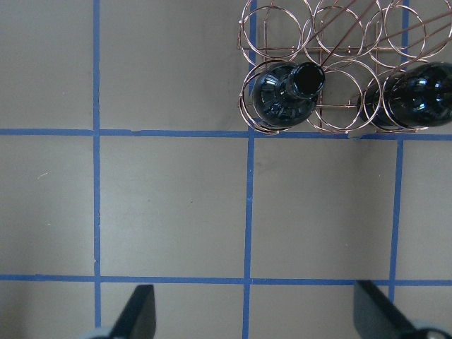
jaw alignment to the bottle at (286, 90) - Right 0.040 meters and up 0.117 meters.
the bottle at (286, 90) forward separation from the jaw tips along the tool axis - 0.145 meters.
